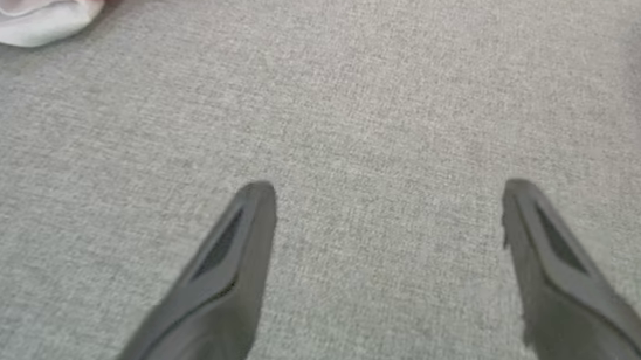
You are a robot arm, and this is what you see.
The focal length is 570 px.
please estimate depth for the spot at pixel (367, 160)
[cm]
Its depth is about 18.1 centimeters.
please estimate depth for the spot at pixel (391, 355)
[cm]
Its depth is about 14.2 centimeters.
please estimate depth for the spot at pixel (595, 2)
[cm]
Its depth is about 27.4 centimeters.
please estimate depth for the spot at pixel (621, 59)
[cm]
Its depth is about 23.6 centimeters.
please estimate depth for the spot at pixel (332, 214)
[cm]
Its depth is about 16.7 centimeters.
